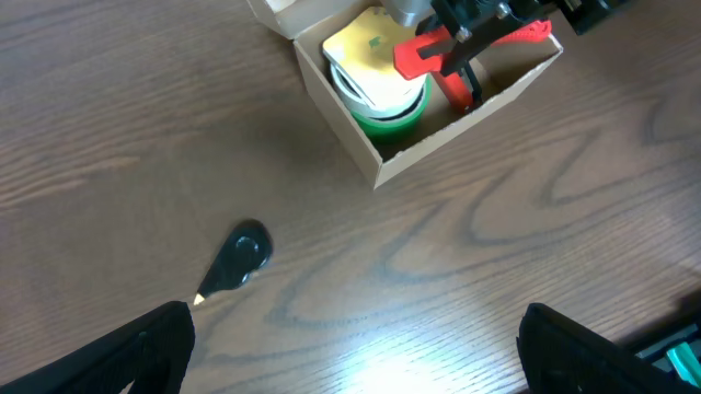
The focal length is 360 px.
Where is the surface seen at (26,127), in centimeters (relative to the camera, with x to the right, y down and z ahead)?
(-36.6, -7.9, 39.5)

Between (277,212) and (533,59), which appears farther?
(277,212)

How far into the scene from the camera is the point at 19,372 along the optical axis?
348 mm

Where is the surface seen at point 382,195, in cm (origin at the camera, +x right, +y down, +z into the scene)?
(3.2, -0.3, 37.7)

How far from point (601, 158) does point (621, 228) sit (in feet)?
0.253

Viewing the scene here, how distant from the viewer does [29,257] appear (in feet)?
1.208

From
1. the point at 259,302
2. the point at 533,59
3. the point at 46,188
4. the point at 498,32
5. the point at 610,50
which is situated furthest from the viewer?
the point at 610,50

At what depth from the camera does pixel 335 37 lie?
12.26 inches

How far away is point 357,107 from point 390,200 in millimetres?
108

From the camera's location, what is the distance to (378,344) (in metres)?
0.350

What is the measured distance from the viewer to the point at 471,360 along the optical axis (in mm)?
346

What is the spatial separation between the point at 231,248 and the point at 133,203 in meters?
0.126

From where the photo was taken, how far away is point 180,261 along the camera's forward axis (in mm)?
366

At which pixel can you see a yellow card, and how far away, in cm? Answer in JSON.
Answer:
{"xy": [367, 49], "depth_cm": 30.7}

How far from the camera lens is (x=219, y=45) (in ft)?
1.354

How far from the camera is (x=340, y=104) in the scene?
0.285 metres

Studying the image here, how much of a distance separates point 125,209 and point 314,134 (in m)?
0.218

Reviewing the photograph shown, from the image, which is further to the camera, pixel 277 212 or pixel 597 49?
pixel 597 49
